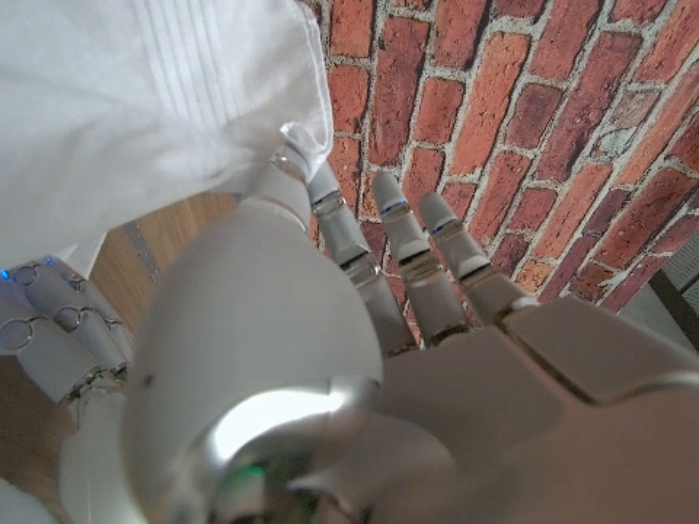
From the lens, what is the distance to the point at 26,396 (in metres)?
0.231

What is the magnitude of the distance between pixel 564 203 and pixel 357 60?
0.420 metres

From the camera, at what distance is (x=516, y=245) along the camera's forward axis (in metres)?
0.640

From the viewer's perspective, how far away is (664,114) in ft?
1.561

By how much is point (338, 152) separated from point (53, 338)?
0.452 metres

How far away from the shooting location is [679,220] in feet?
1.864

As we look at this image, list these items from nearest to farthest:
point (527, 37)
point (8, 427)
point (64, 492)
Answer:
point (64, 492) → point (8, 427) → point (527, 37)

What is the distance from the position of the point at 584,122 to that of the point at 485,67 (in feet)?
0.581

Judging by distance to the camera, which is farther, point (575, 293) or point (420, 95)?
point (575, 293)

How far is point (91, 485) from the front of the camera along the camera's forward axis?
149mm

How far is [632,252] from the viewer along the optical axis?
0.627 meters

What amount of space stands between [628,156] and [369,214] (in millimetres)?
423

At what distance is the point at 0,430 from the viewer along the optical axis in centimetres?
21.6

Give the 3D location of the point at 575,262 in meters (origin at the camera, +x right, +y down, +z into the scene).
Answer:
(0.460, 0.002, 0.658)

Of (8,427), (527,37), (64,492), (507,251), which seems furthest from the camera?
(507,251)

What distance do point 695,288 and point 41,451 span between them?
1.884 meters

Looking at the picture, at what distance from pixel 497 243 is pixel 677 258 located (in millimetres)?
1264

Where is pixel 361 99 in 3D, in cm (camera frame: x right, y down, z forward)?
(1.9, -22.2, 49.0)

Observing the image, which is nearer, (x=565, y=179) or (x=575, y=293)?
(x=565, y=179)

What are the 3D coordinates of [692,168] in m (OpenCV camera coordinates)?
(0.545, -0.136, 0.518)

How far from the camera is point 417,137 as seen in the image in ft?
1.703

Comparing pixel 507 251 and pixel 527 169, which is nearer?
pixel 527 169

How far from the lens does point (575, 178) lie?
0.544 metres
